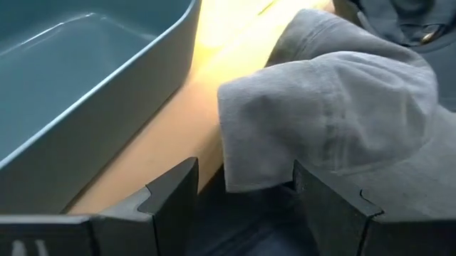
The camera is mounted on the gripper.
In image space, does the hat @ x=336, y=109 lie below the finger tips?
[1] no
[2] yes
1
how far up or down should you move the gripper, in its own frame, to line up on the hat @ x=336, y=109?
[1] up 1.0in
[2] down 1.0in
1
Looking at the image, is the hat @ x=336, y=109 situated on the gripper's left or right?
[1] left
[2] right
2
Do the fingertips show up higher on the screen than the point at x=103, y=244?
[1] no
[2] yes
2
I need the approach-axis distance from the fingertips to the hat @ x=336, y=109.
0.6in.
